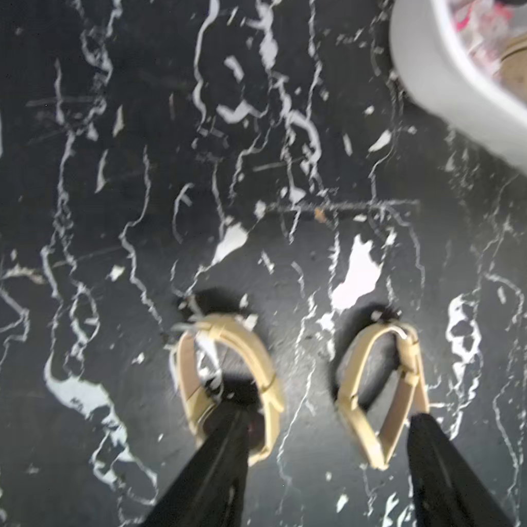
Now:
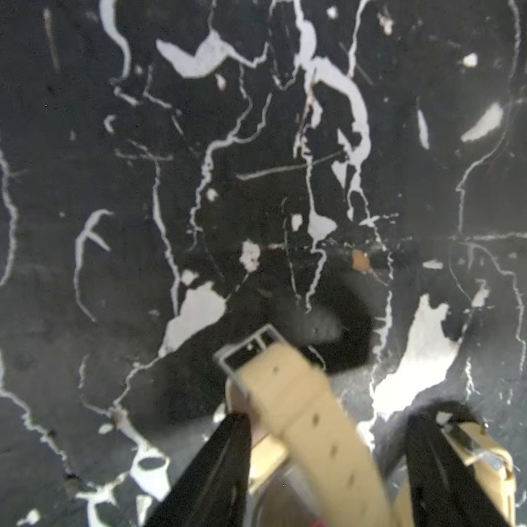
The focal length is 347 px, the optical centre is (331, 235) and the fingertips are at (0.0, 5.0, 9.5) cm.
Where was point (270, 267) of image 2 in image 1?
[271, 216]
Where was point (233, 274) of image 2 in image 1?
[251, 219]
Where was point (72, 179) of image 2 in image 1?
[176, 169]
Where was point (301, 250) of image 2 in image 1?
[286, 207]
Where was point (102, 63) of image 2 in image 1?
[192, 116]
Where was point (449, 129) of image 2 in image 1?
[362, 144]
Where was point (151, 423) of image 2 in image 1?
[206, 304]
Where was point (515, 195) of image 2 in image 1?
[404, 180]
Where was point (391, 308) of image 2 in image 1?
[338, 243]
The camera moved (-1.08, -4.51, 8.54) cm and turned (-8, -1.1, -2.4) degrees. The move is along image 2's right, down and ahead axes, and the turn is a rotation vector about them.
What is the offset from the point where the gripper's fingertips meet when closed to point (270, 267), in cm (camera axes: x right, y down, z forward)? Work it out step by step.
In image 1: (271, 216)
Lens distortion: small
Without the rotation = (271, 216) rotated by (8, 1.1, 2.4) degrees = (279, 164)
Shift in y = 164 - 267 = -103 px
Pixels from centre = 164 - 235 = -71 px
Depth = (focal length * move down - pixels from centre * move ahead) / shift = (347 * (-4.51) - (-71) * 8.54) / (-103) = (-1564.97 - (-606.34)) / (-103) = -958.63 / (-103) = 9.3 cm
Right of the camera = (x - centre x) * depth / focal length = (270 - 331) * 9.3 / 347 = -1.6 cm
Down from the camera = (y - centre y) * depth / focal length = (267 - 235) * 9.3 / 347 = 0.9 cm
From the fingertips = (right, down, depth) - fingertips = (-1.6, 0.9, 9.3) - (0.0, 5.0, 9.5) = (-1.6, -4.1, -0.2) cm
Between the fingers? no
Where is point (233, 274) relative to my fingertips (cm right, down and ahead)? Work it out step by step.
In image 1: (251, 219)
Lens distortion: small
Without the rotation = (251, 219) rotated by (8, 1.1, 2.4) degrees = (258, 167)
Shift in y = 167 - 274 = -107 px
Pixels from centre = 167 - 235 = -68 px
Depth = (focal length * move down - pixels from centre * move ahead) / shift = (347 * (-4.51) - (-68) * 8.54) / (-107) = (-1564.97 - (-580.72)) / (-107) = -984.25 / (-107) = 9.2 cm
Right of the camera = (x - centre x) * depth / focal length = (233 - 331) * 9.2 / 347 = -2.6 cm
Down from the camera = (y - centre y) * depth / focal length = (274 - 235) * 9.2 / 347 = 1.0 cm
From the fingertips = (right, down, depth) - fingertips = (-2.6, 1.0, 9.2) - (0.0, 5.0, 9.5) = (-2.6, -4.0, -0.3) cm
Between the fingers? no
